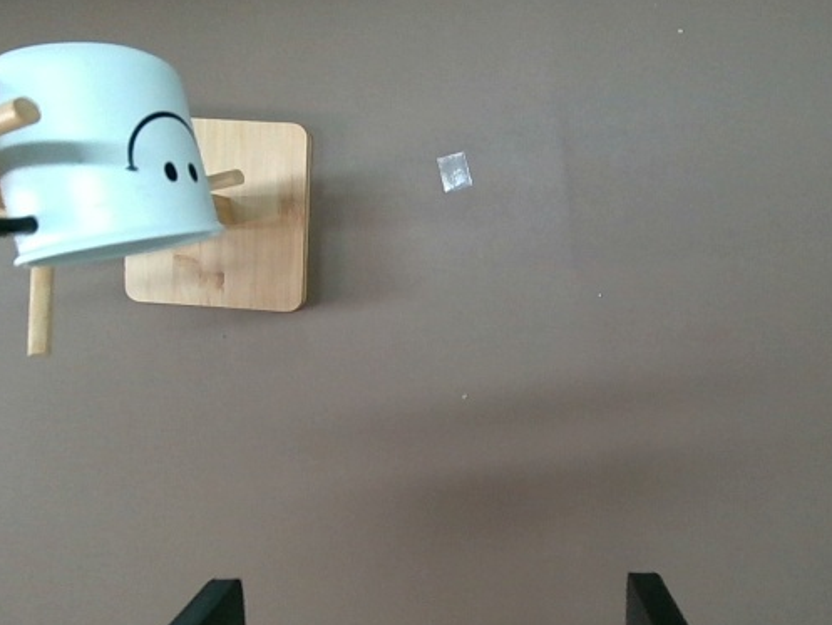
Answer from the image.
**From the camera's angle, does the cup seen at <99, 156> head right if it's pushed away from the tiny pale scrap seen at <456, 171>?**
No.

**Suppose two grippers wait at opposite side edges of the image. Which one, right or left, has the shorter reach to the cup seen at <99, 156>?**
Left.

